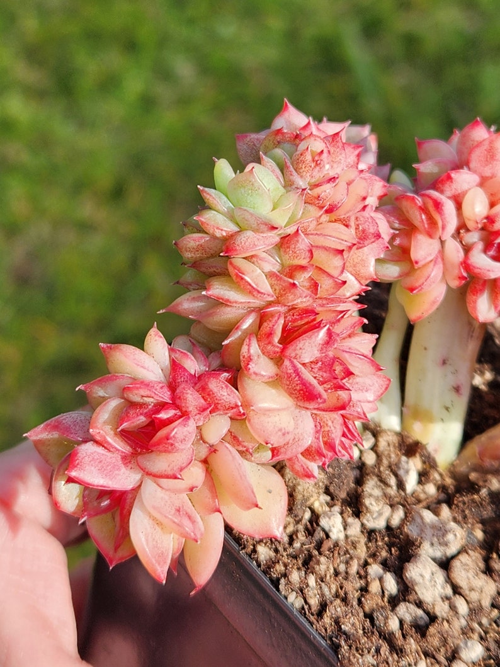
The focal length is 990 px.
What's the grasp width for the crested succulent seen at (x=237, y=358)? Answer in mm. Leave out the unit. Answer: 41
How wide does the hand have to open to take the white pebble seen at (x=429, y=584)? Answer in mm. Leave out the unit. Answer: 7
Okay, and how long is the crested succulent seen at (x=237, y=358)? Answer in mm. Leave out the unit. Answer: 92
the thick pale stem seen at (x=441, y=375) how wide
Answer in mm. Leave out the unit. Answer: 15
how far apart the white pebble seen at (x=429, y=584) and the pink succulent leaf seen at (x=150, y=540)
Answer in mm. Leave out the unit. Answer: 64
Could you tell me how long the white pebble seen at (x=429, y=584) is in the real world? Answer in mm. Leave out the unit. Answer: 14
